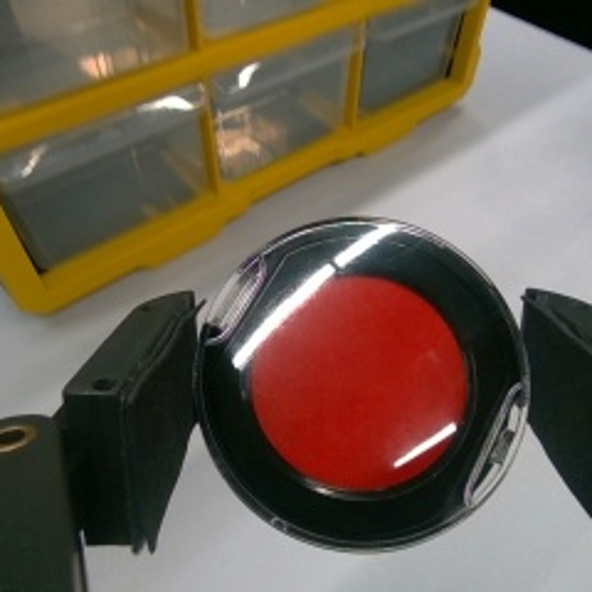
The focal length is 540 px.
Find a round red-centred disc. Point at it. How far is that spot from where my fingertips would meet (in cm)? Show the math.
Where the fingertips would meet: pixel (349, 332), depth ≈ 11.4 cm
Round red-centred disc: pixel (361, 381), depth ≈ 8.4 cm
Forward = object depth − fingertip depth = 8.4 − 11.4 = -3.0 cm
Right of the fingertips ≈ -0.1 cm
Down from the fingertips ≈ 0.6 cm
Distance = √(forward² + right² + down²) = √((-3.0)² + (-0.1)² + 0.6²) = 3.1 cm
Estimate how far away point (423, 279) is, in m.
0.089
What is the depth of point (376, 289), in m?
0.089
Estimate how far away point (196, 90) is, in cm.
28.5
